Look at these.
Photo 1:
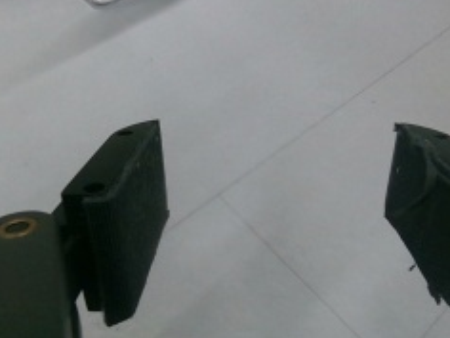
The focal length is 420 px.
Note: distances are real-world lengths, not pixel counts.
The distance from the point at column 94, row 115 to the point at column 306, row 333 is 5.2 inches.
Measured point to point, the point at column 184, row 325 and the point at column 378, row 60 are 6.6 inches apart.
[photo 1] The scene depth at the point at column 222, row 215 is 6.6 inches.
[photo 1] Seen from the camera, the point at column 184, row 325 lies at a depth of 5.6 inches.
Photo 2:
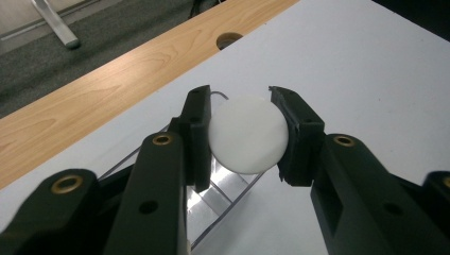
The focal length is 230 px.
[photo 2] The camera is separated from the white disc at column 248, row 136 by 3.7 inches.
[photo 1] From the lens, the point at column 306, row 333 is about 5.5 inches away.
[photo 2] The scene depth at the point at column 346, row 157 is 2.8 inches.
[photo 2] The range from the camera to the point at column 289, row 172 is 3.6 inches.
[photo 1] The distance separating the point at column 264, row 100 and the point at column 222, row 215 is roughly 2.6 inches.
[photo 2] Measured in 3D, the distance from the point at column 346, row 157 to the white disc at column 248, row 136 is 1.4 inches.
